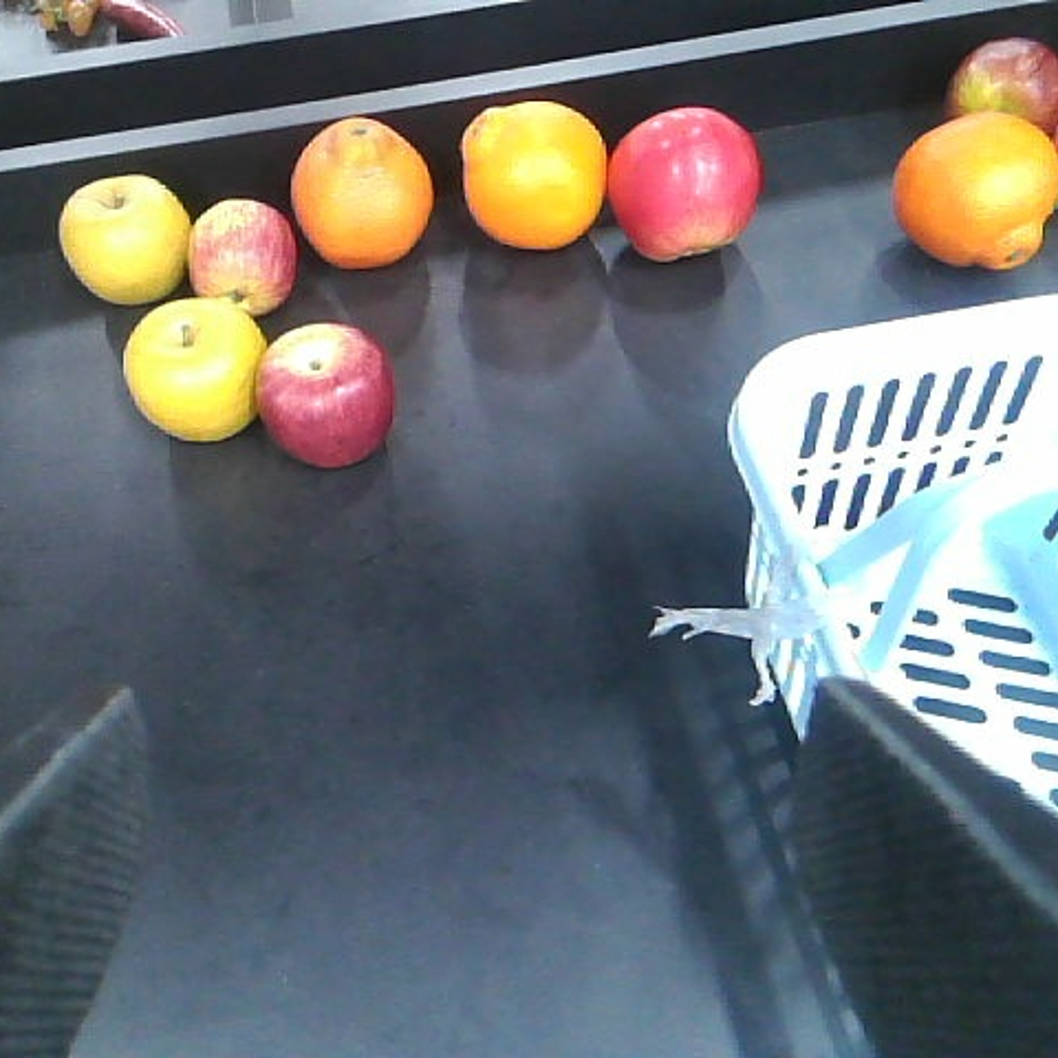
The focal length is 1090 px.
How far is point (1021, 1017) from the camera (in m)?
0.077
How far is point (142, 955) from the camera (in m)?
0.471
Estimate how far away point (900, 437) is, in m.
0.513
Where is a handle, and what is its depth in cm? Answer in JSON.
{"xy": [920, 527], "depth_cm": 32.7}
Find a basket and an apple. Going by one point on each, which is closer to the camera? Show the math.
Basket: pixel (977, 479), depth ≈ 31.3 cm
Apple: pixel (327, 402), depth ≈ 58.4 cm
Comparison: 31.3 < 58.4
Closer to the camera: basket
